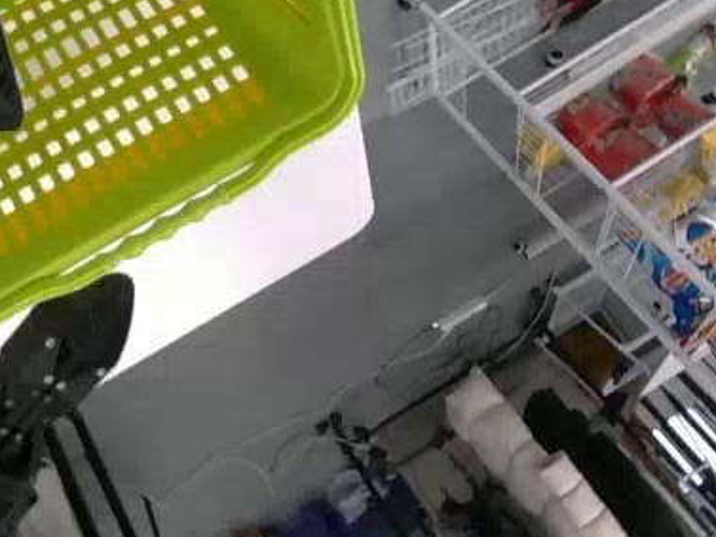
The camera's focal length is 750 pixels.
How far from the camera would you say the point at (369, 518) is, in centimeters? 399.2 cm
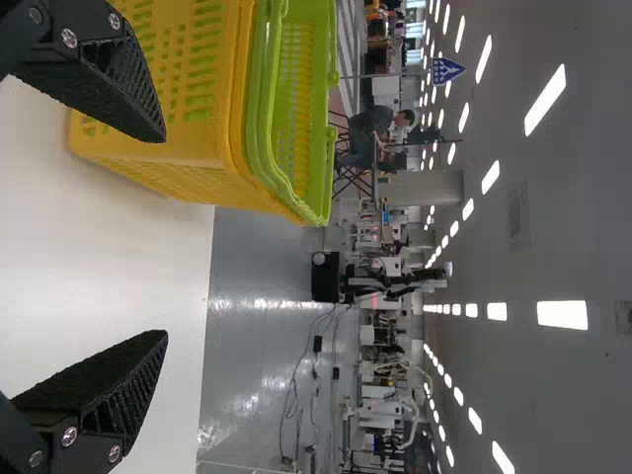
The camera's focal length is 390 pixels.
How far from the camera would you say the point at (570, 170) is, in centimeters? 384.8 cm
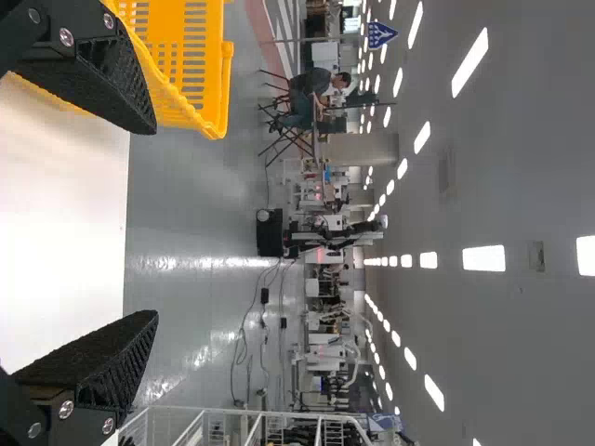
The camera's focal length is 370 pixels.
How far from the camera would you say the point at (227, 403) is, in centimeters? 323.4 cm
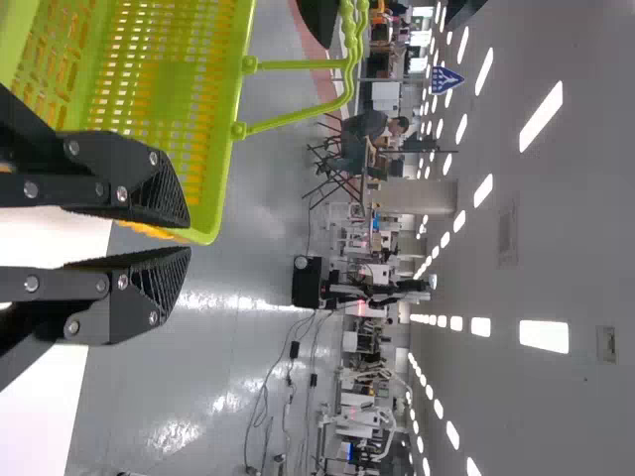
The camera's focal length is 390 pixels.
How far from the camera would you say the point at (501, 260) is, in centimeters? 545.0 cm
